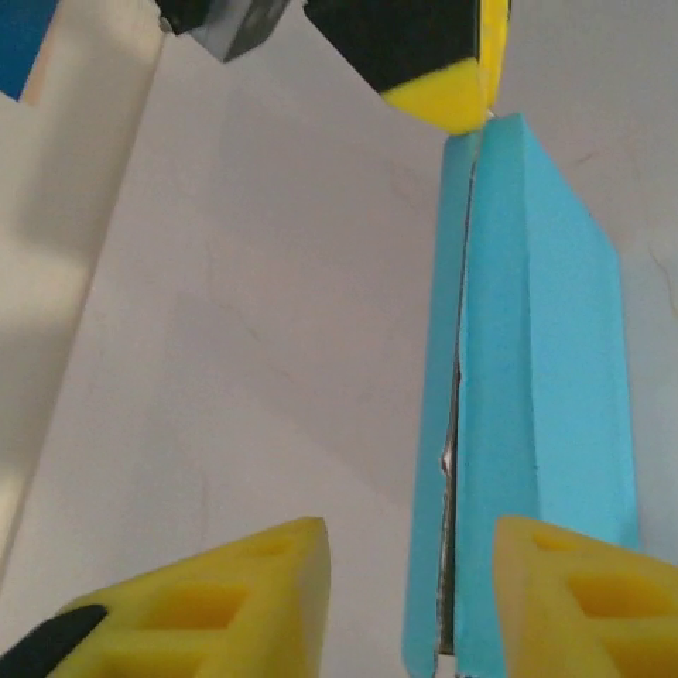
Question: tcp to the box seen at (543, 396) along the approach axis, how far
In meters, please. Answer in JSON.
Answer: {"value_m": 0.085}

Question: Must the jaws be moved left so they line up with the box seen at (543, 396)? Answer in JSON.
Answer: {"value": false}

